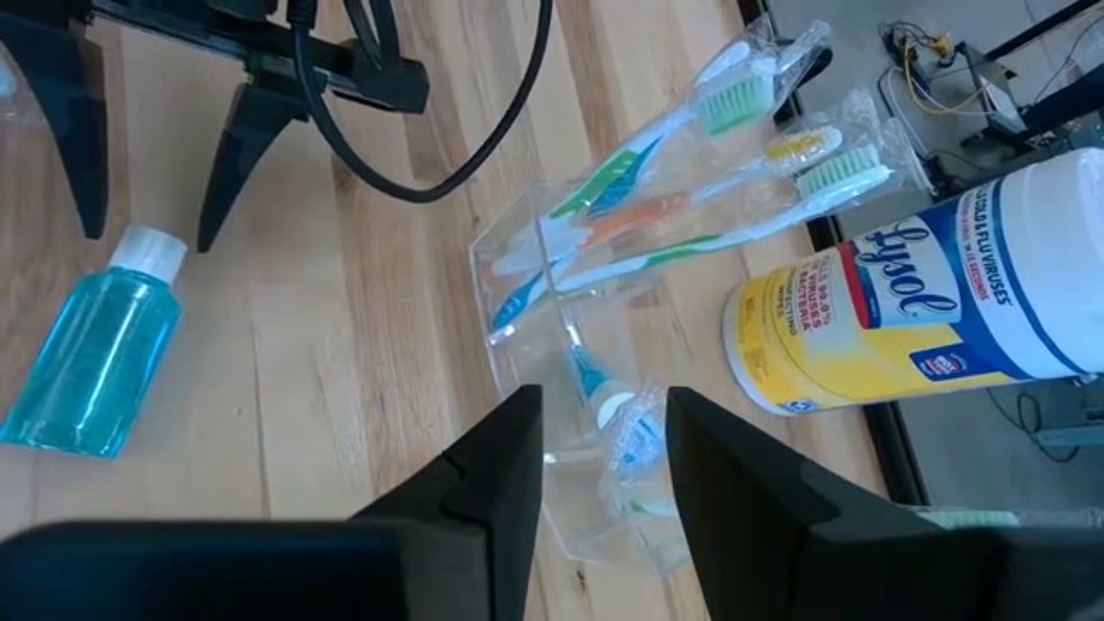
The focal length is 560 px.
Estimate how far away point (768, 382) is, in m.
0.379
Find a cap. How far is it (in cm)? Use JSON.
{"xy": [150, 250], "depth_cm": 22.5}
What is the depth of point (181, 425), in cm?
23.2
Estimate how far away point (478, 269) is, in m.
0.320
